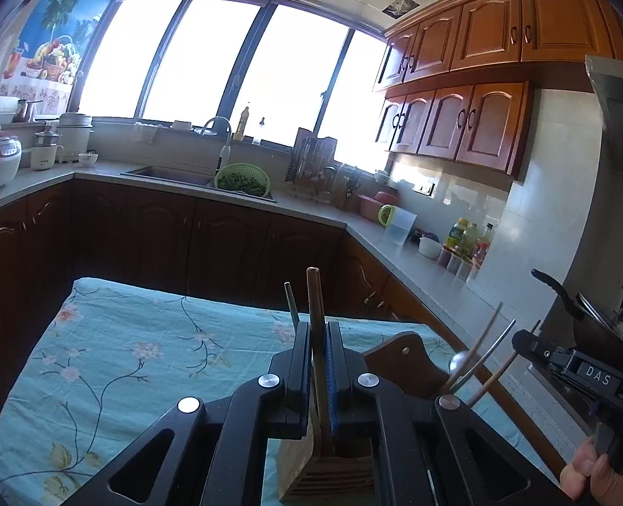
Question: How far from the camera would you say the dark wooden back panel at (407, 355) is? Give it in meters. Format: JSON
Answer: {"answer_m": 0.185}

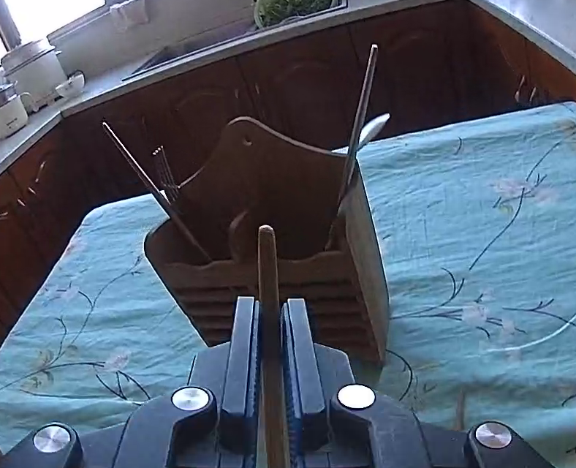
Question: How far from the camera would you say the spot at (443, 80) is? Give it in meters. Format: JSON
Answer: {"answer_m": 1.238}

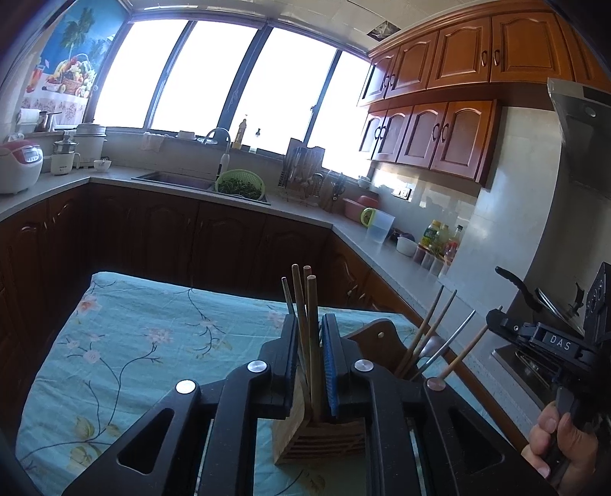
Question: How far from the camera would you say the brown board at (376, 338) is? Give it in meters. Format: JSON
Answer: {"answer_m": 0.207}

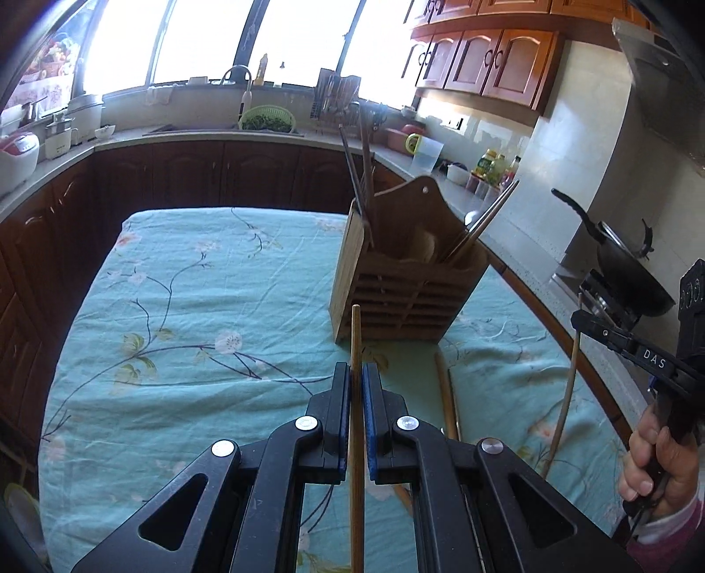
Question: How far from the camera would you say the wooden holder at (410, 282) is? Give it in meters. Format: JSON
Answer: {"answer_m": 0.261}

